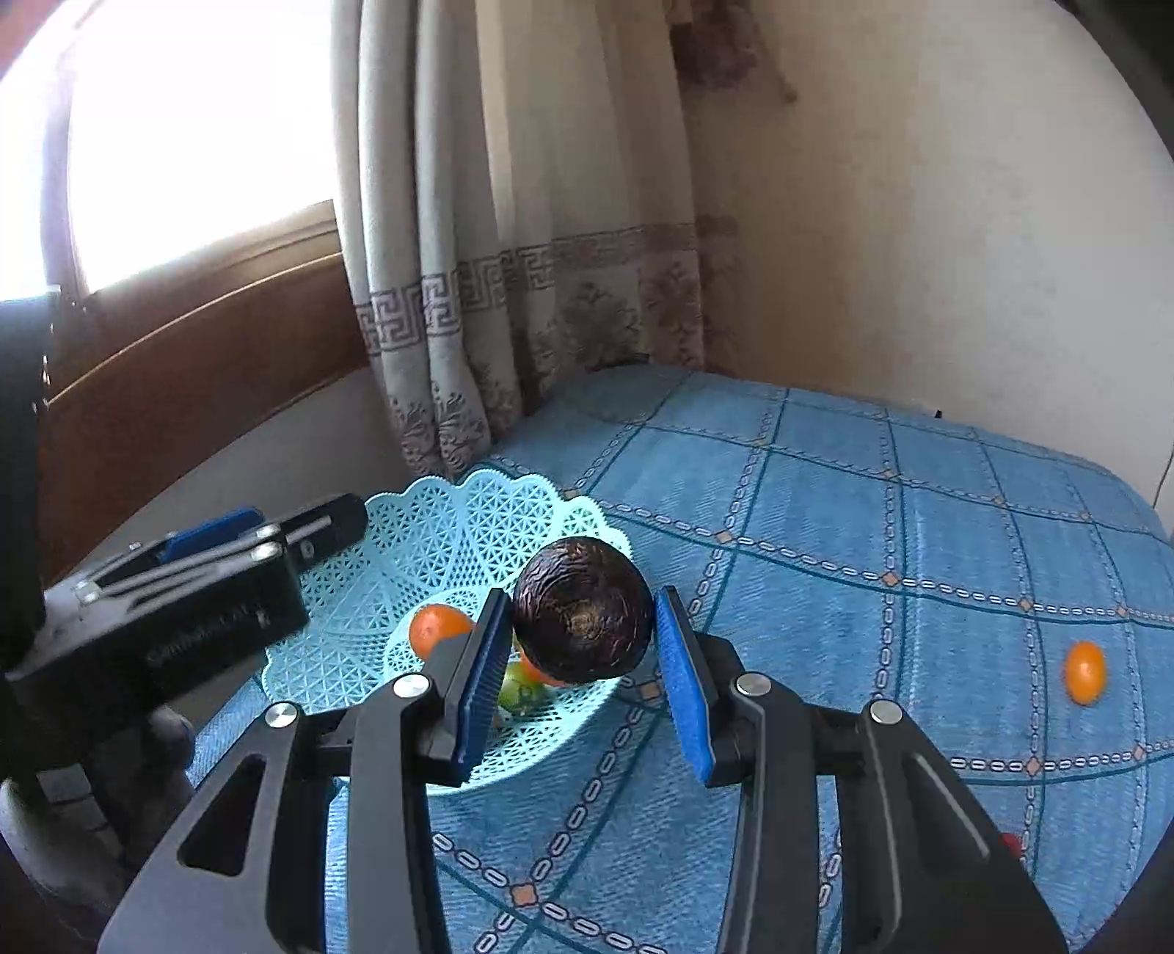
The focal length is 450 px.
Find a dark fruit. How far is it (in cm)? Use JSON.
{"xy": [580, 597], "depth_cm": 11.3}
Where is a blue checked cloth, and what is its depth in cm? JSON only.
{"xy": [870, 551], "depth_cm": 27.6}
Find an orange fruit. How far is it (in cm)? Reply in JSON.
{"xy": [434, 624], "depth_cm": 23.0}
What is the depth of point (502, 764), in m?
0.174
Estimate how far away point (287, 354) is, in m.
0.317
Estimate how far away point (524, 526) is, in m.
0.300
